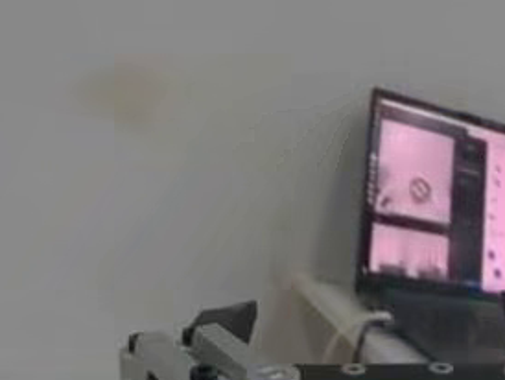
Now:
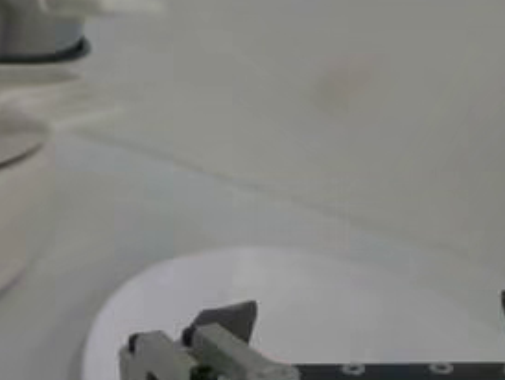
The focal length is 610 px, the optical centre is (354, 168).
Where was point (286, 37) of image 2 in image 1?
out of view
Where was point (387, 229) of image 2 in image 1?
[7, 376]
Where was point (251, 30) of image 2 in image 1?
out of view
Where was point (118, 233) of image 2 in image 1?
out of view
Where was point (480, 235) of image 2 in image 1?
[116, 357]
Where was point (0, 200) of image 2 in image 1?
out of view
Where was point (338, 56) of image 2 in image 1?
out of view
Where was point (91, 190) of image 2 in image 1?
out of view
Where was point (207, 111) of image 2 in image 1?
out of view
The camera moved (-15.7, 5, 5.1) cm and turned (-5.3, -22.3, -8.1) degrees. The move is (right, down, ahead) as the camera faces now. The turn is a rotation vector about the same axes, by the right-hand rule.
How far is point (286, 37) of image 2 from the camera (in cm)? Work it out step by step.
Same point in image 1: out of view, so can't triangulate
Depth by eye ≈ 66.0 cm
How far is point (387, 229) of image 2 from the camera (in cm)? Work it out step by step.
Same point in image 1: (7, 376)
Lens distortion: too large to triangulate
Depth by eye ≈ 70.2 cm
